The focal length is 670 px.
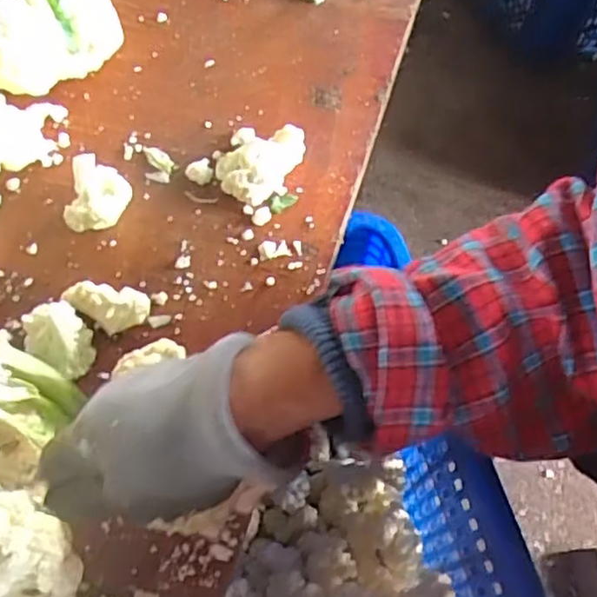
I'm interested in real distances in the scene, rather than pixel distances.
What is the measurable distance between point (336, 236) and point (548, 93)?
879mm

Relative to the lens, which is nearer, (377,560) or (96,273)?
(96,273)

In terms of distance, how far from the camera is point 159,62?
556 mm

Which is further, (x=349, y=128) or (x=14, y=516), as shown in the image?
(x=349, y=128)

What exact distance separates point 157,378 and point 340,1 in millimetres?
428

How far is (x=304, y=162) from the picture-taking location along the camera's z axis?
50.5 cm

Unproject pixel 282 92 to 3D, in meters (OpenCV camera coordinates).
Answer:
(-0.013, -0.167, 0.542)

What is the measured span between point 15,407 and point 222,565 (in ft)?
0.492

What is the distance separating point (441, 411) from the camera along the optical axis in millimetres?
299

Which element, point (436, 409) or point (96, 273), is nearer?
point (436, 409)

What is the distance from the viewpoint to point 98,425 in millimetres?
293

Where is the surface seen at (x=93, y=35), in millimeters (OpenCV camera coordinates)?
(-156, -200, 510)

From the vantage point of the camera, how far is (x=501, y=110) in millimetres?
1223

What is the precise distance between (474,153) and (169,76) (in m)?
0.844

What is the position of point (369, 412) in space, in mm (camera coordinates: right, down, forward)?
(32, 51, 298)

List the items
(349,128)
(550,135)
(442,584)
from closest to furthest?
1. (349,128)
2. (442,584)
3. (550,135)

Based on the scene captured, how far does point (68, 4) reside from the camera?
48.4 centimetres

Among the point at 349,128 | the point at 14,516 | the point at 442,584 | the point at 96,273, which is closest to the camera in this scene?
the point at 14,516

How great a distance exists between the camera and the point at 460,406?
29.9 cm

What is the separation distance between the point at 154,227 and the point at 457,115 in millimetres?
885

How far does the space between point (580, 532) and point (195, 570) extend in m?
0.538

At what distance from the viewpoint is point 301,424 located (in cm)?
29.5

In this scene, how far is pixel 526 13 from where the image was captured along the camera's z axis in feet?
3.653
